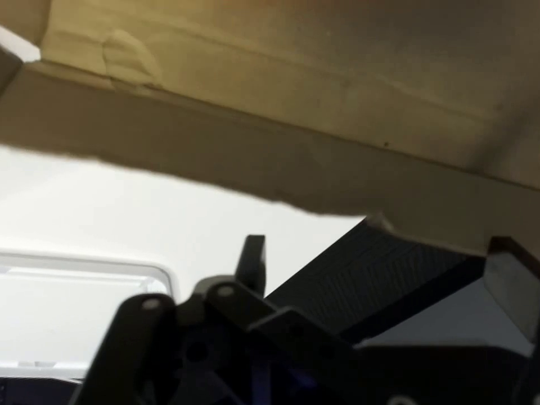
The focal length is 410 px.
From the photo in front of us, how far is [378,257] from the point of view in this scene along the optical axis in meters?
1.649

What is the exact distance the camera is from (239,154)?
0.520 ft

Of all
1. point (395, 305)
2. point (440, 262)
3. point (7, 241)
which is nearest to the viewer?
point (7, 241)

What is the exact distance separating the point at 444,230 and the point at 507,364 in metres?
0.082

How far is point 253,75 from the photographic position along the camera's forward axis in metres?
0.170

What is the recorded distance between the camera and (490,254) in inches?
5.93

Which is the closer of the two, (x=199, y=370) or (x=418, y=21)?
(x=199, y=370)

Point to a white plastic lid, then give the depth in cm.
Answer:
(48, 314), 49.4 cm

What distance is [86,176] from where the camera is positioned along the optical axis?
343mm

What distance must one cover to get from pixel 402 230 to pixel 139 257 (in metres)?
0.321

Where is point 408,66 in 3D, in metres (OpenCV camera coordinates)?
(0.060, -0.059, 0.177)

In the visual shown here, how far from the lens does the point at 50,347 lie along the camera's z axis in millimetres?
558

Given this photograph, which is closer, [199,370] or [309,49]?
[199,370]

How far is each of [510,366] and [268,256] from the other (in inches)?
13.00

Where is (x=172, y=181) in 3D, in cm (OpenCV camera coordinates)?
(-7.9, -1.7, 34.4)

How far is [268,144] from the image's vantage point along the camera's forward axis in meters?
0.167

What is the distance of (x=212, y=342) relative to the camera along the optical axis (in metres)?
0.116

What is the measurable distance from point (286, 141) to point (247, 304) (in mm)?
82
